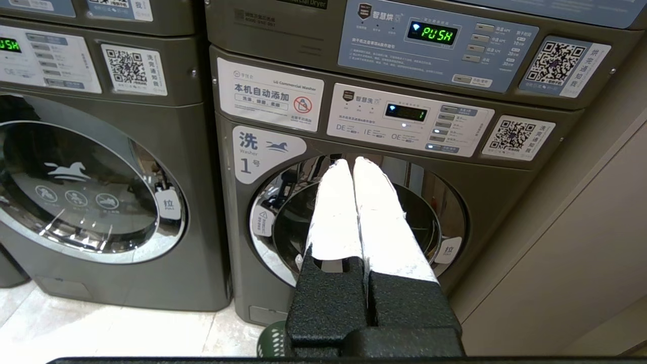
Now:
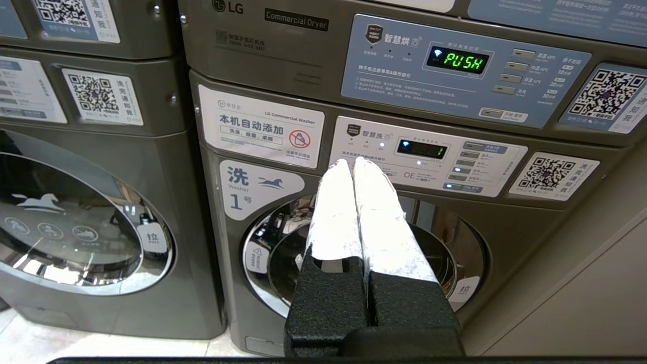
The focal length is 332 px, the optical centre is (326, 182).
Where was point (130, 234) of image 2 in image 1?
[147, 203]
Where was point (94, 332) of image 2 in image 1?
[107, 304]
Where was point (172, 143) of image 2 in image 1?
[191, 114]
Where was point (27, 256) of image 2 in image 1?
[51, 224]
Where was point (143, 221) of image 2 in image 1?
[158, 190]
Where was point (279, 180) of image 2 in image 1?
[284, 143]
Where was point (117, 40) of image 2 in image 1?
[150, 19]
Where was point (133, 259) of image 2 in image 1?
[148, 227]
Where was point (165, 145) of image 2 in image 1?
[184, 115]
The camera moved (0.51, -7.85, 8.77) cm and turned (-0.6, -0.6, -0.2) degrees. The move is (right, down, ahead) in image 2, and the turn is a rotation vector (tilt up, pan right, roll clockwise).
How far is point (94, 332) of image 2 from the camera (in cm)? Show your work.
Match in image 1: (107, 304)
Lens distortion: small
Without the rotation = (107, 304) rotated by (0.6, 0.6, 0.2) degrees = (112, 299)
Shift in y = 299 - 332 = -33 px
Pixels from centre = 299 - 182 = 117 px
Depth = (focal length * move down - pixels from centre * move ahead) / shift = (332 * (-7.85) - 117 * 8.77) / (-33) = (-2606.2 - 1026.09) / (-33) = -3632.29 / (-33) = 110.1 cm
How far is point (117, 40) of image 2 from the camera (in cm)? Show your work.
Match in image 1: (150, 19)
Lens distortion: small
Without the rotation = (150, 19) rotated by (0.6, 0.6, 0.2) degrees = (154, 15)
Shift in x = 154 - 117 = 37 px
Pixels from centre = 154 - 326 = -172 px
Depth = (focal length * move right - pixels from centre * move ahead) / shift = (332 * 0.51 - (-172) * 8.77) / 37 = (169.32 - (-1508.44)) / 37 = 1677.76 / 37 = 45.3 cm
